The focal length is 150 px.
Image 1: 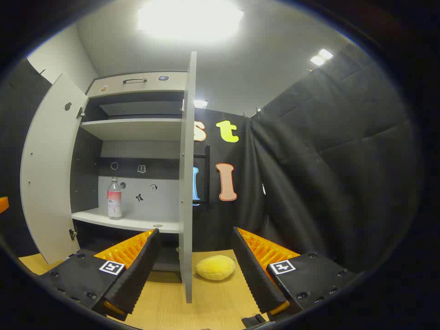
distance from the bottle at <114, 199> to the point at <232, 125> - 118.5 cm
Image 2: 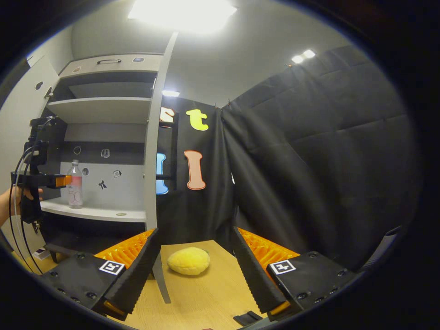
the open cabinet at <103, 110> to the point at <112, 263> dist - 69.9 cm
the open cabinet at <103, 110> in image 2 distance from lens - 46.1 cm
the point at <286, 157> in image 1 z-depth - 98.0 cm
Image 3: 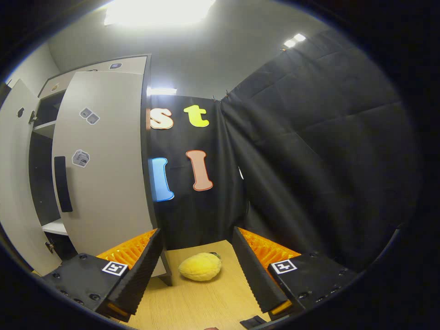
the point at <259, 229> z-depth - 93.7 cm
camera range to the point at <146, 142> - 36.1 cm
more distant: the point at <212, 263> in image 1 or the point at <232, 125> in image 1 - the point at <232, 125> in image 1
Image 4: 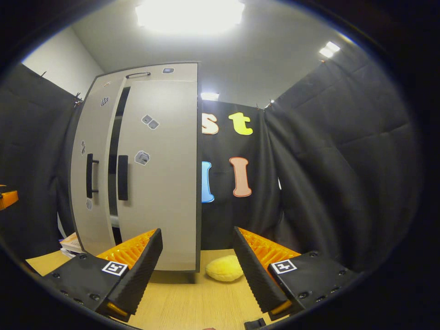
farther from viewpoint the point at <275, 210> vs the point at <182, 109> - the point at <275, 210>
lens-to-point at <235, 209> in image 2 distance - 111.4 cm
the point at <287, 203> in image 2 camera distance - 81.8 cm
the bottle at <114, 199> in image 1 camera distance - 47.8 cm
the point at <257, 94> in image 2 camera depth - 106.8 cm
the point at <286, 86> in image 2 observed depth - 87.3 cm
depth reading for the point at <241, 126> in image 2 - 117.4 cm
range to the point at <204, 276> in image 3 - 44.8 cm
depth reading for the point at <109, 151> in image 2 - 59.2 cm
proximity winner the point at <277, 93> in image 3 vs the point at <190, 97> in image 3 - the point at <277, 93> in image 3
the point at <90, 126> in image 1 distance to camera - 47.4 cm
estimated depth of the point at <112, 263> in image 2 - 5.3 cm
